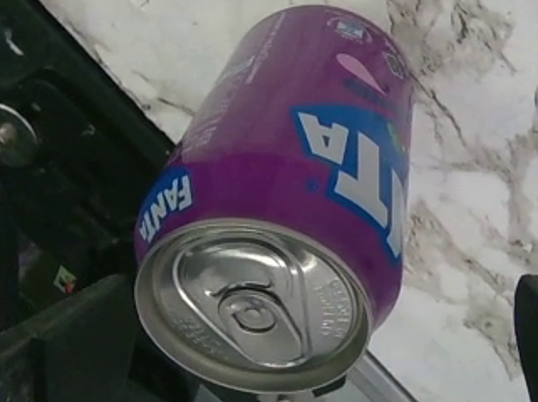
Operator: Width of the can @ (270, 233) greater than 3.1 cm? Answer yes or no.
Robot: yes
